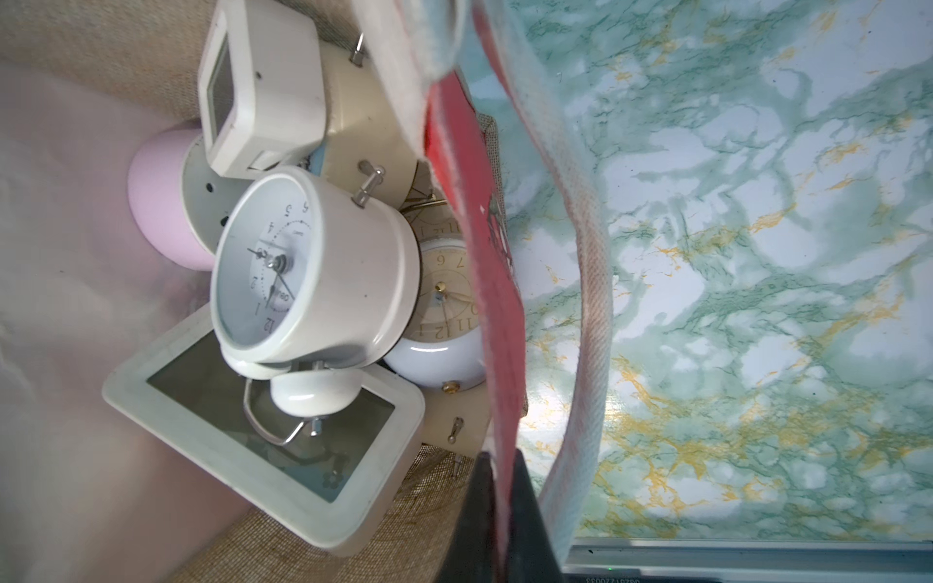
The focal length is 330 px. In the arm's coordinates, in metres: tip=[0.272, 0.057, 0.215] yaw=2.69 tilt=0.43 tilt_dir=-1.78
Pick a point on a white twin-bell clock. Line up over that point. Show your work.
White twin-bell clock: at (313, 263)
Where the gripper would land: (504, 334)
Error right in the image: about -0.066 m
Error up in the image: about 0.058 m
Image right, in the arm's axes = (cos(yaw), sin(yaw)) = (cos(2.69), sin(2.69)) = (-0.900, 0.436)
Image up, in the arm's axes = (-sin(yaw), cos(yaw)) = (-0.436, -0.900)
Move = error right * image right + error up * image up = -0.066 * (-0.900, 0.436) + 0.058 * (-0.436, -0.900) = (0.034, -0.081) m
Goal = tip + move = (0.272, 0.057) + (0.034, -0.081) = (0.306, -0.024) m
Length of the move = sqrt(0.034^2 + (-0.081)^2) = 0.088 m
Lined up before the move (within 0.02 m)? 0.088 >= 0.02, so no
